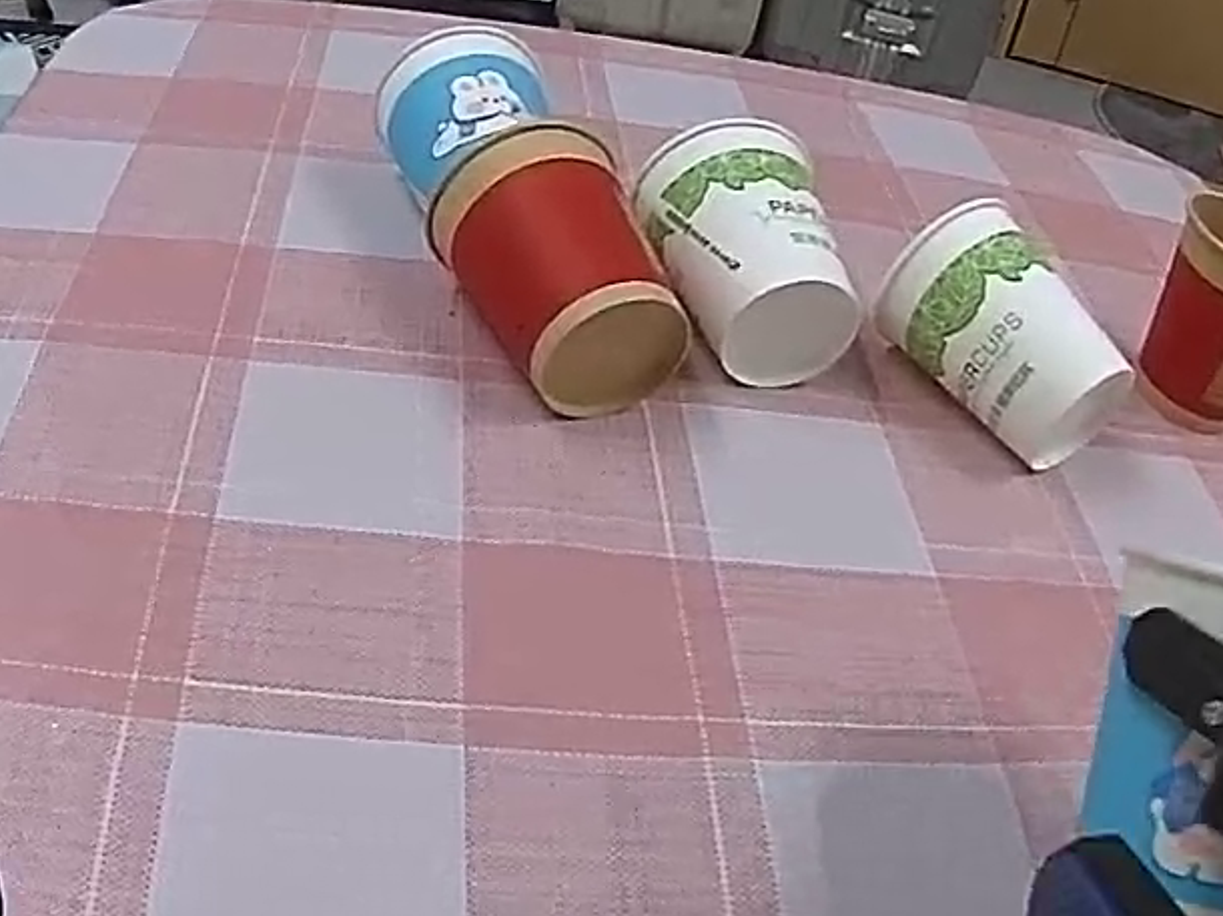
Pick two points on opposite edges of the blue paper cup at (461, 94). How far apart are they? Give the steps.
Actual span ≈ 7.0 cm
Opposite edges: (387, 150), (525, 47)
Span in pixels = √((525 - 387)² + (150 - 47)²) = 172 px
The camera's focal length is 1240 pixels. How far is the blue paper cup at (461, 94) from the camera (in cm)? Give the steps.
Depth = focal length · actual span / span in pixels = 1240 · 7.0 / 172 = 50.5 cm
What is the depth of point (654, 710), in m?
0.33
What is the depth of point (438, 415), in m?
0.40
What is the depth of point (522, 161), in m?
0.41
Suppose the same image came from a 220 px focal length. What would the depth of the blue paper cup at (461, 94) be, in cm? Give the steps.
Depth = focal length · actual span / span in pixels = 220 · 7.0 / 172 = 9.0 cm
